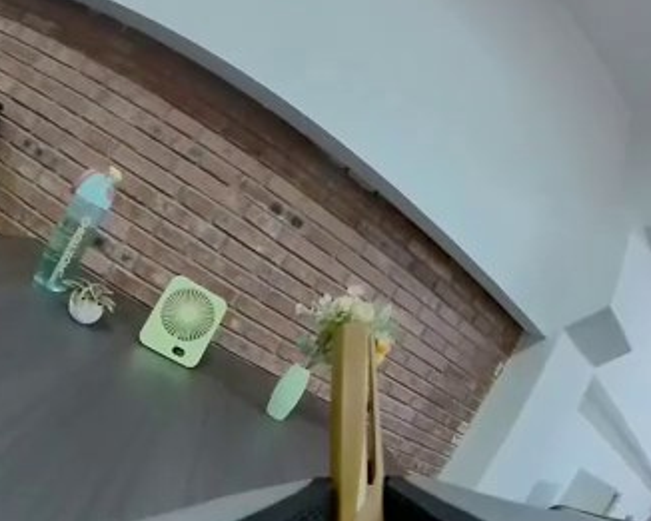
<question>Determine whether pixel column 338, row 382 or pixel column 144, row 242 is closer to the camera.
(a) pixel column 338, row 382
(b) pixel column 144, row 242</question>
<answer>(a) pixel column 338, row 382</answer>
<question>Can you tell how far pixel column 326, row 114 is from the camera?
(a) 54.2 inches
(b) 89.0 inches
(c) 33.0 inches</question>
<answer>(c) 33.0 inches</answer>
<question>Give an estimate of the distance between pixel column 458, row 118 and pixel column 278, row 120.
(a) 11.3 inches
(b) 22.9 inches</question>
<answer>(b) 22.9 inches</answer>
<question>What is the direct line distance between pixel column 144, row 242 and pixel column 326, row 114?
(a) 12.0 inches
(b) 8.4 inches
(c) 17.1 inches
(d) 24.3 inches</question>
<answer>(d) 24.3 inches</answer>
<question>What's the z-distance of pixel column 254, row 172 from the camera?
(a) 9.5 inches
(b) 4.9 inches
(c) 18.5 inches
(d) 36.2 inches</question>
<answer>(d) 36.2 inches</answer>
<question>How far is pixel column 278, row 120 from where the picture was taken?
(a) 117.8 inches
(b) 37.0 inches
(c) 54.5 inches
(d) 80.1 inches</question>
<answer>(b) 37.0 inches</answer>
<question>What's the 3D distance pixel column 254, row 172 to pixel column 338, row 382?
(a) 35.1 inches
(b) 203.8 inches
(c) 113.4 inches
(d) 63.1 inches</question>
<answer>(a) 35.1 inches</answer>
